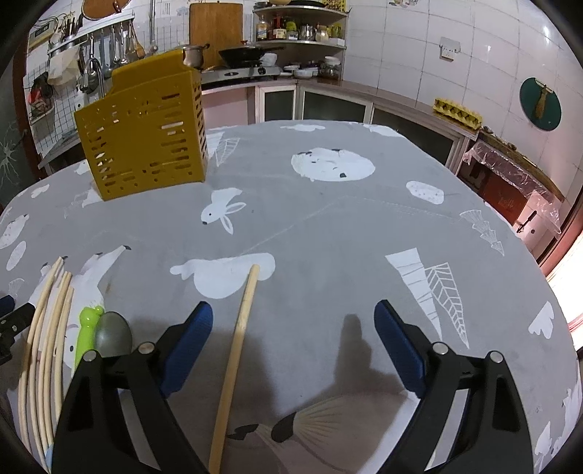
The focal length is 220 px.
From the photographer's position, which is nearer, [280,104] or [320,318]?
[320,318]

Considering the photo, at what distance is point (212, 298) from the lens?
13.9 centimetres

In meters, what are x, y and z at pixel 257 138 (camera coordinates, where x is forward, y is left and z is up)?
(0.321, 0.055, 0.156)

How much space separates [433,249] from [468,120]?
1230 mm

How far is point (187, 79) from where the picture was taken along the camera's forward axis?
0.160 meters

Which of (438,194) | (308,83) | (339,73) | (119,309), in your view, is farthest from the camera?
(339,73)

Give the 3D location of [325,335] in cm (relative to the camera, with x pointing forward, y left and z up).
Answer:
(12.5, -2.0, -5.8)

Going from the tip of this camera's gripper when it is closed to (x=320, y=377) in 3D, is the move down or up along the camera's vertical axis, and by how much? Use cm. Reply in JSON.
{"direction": "down", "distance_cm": 4.0}

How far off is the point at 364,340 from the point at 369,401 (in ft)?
0.131

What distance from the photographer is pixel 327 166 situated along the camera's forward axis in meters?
0.271

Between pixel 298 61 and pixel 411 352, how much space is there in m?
2.223

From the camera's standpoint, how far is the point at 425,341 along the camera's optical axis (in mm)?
73

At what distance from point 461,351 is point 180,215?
26.3cm

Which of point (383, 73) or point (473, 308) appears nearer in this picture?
point (473, 308)

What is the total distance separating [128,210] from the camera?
0.200 metres

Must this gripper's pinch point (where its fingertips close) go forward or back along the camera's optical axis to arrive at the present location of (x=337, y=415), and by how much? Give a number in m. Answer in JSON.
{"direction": "back", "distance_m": 0.038}

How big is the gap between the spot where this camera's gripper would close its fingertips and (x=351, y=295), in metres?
0.042

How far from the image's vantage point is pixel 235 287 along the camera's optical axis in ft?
0.481

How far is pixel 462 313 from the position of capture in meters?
0.131

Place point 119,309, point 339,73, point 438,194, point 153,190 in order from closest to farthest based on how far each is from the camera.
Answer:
point 119,309, point 153,190, point 438,194, point 339,73

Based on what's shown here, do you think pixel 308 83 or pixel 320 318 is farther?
pixel 308 83

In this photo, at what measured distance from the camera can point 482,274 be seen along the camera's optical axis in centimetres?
15.7

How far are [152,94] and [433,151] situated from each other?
1.140 m

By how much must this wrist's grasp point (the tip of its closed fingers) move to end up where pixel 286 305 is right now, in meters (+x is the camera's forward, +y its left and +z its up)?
(0.010, 0.005, -0.006)

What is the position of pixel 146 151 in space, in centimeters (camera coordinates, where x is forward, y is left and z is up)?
(19.7, 16.3, 9.8)

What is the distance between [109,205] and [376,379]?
1.032 ft

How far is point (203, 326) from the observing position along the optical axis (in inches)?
3.90
